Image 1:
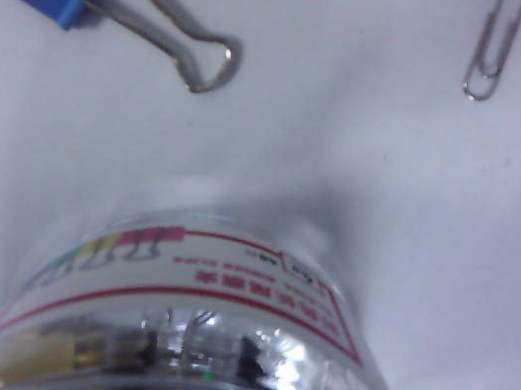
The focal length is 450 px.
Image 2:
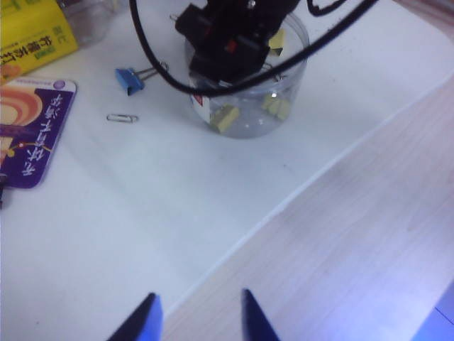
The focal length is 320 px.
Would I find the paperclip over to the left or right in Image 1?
right
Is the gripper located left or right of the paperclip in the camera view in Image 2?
right
